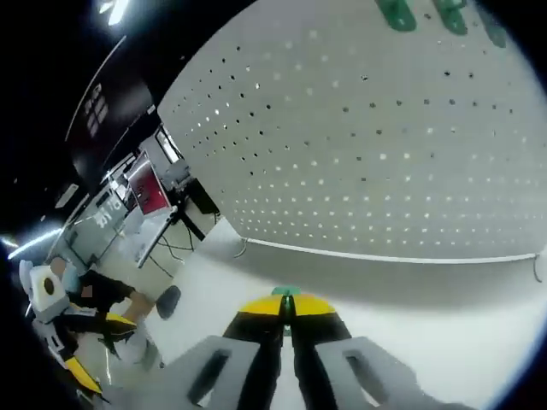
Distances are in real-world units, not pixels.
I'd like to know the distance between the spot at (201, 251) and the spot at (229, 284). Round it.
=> About 0.20 metres
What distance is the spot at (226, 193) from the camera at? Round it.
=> About 0.33 metres
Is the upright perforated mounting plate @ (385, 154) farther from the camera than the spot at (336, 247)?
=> No
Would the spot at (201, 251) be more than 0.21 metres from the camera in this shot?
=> Yes
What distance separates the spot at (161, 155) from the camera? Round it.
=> About 4.46 metres
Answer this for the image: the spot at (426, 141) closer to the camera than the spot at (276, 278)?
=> Yes
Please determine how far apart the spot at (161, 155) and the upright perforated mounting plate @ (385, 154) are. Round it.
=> About 6.05 metres
